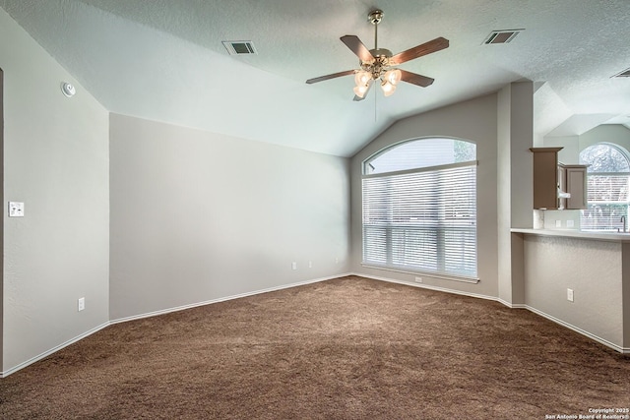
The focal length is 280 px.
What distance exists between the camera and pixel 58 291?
2.62 m

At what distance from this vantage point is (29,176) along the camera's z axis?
2352mm

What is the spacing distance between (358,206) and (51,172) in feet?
15.8

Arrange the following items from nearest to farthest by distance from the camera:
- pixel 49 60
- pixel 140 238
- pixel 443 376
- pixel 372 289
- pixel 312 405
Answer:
pixel 312 405, pixel 443 376, pixel 49 60, pixel 140 238, pixel 372 289

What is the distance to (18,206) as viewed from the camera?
2256mm

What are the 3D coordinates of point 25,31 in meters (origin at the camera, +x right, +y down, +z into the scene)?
(-2.39, -1.47, 2.30)

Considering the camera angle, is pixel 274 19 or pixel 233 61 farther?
pixel 233 61

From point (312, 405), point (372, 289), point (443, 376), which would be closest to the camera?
point (312, 405)

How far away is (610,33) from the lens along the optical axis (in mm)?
2662

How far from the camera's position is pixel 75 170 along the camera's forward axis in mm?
2838

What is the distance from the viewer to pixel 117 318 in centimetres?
332

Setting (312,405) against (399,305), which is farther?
(399,305)

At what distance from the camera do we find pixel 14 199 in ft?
7.31

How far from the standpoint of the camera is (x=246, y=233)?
447 centimetres

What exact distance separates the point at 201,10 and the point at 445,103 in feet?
12.3

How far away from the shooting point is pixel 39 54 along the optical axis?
96.2 inches

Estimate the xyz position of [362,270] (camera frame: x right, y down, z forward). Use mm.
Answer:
(1007, 1267, 5875)

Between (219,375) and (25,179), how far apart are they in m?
2.28

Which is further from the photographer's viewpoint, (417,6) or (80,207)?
(80,207)

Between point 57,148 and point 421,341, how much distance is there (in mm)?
3962

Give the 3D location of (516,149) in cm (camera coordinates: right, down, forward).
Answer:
(274, -83, 379)

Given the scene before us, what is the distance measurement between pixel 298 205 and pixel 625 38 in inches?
176

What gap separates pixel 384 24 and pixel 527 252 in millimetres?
3392
